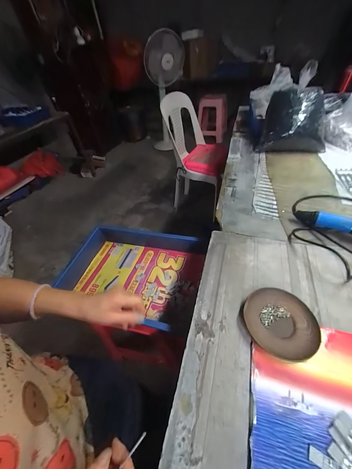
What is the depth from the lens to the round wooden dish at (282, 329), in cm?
32.1
